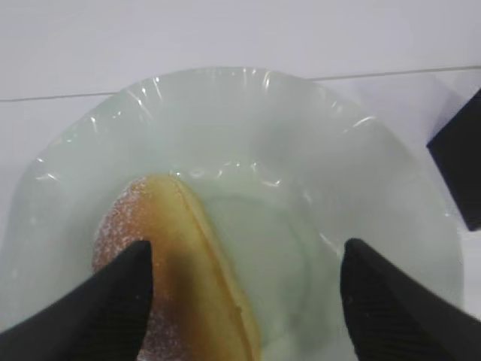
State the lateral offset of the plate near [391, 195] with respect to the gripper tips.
Just about 8.2 cm to the right.
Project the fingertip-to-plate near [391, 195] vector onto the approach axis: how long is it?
9.1 cm ahead.
